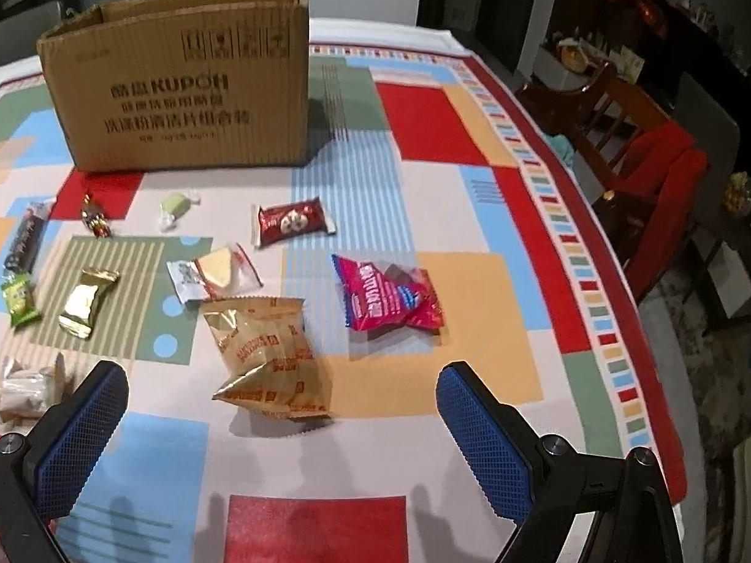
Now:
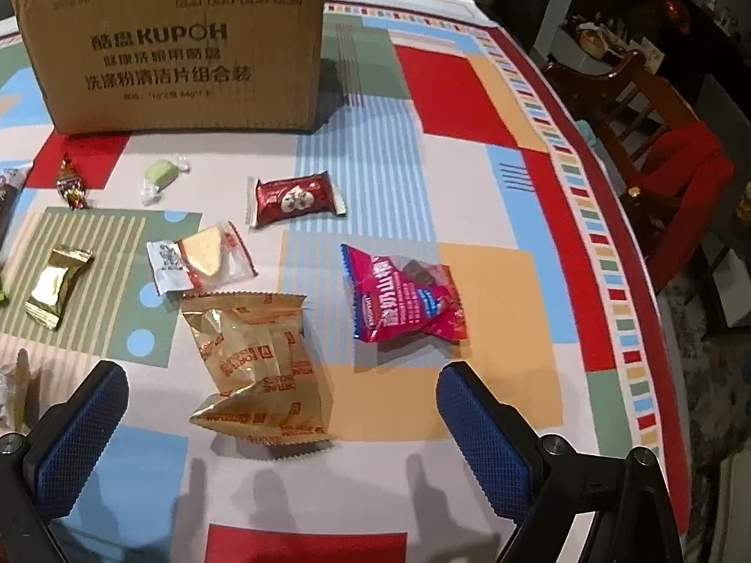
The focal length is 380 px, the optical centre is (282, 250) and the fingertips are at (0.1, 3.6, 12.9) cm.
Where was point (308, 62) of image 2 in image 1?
[298, 106]
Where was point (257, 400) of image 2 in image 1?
[268, 380]
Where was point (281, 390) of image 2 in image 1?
[287, 370]
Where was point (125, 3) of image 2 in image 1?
[141, 57]
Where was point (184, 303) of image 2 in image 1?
[203, 307]
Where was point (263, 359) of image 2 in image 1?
[271, 345]
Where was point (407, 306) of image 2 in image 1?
[389, 300]
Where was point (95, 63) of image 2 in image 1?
[114, 109]
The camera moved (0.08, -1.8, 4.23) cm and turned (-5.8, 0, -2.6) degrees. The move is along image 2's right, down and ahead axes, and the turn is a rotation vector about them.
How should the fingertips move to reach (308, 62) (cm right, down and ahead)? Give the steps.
In image 1: (298, 106)
Lens distortion: too large to triangulate
Depth by eye ≈ 23.9 cm
Right of the camera ≈ 1.8 cm
Down from the camera ≈ -13.0 cm
Offset = (right, down, depth) − fingertips = (1.8, -13.0, 23.9) − (0.1, 3.6, 12.9) = (1.7, -16.6, 11.0) cm
Between the fingers? no
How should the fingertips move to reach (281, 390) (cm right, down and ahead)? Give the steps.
In image 1: (287, 370)
Lens distortion: small
Corrected for the turn = (287, 370) rotated by (5.8, 0, 2.6) degrees = (282, 329)
Shift in y = 329 − 390 = -61 px
Pixels from centre = 329 − 250 = 79 px
Depth = (focal length × move down − pixels from centre × move ahead) ÷ shift = (380 × (-1.8) − 79 × 4.23) ÷ (-61) = (-684 − 334.17) ÷ (-61) = -1018.17 ÷ (-61) = 16.7 cm
Right of the camera ≈ -0.1 cm
Down from the camera ≈ 6.5 cm
Offset = (right, down, depth) − fingertips = (-0.1, 6.5, 16.7) − (0.1, 3.6, 12.9) = (-0.2, 2.9, 3.8) cm
Between the fingers? no
